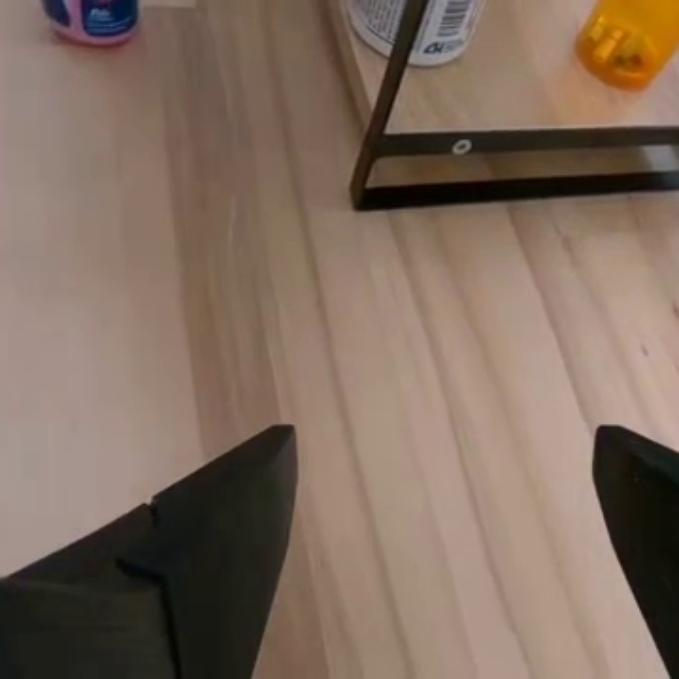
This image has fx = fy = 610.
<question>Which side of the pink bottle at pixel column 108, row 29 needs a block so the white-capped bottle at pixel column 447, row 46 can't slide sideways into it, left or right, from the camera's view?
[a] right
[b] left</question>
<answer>a</answer>
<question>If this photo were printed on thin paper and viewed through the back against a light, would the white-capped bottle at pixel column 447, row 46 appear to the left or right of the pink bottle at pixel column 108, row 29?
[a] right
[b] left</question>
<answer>b</answer>
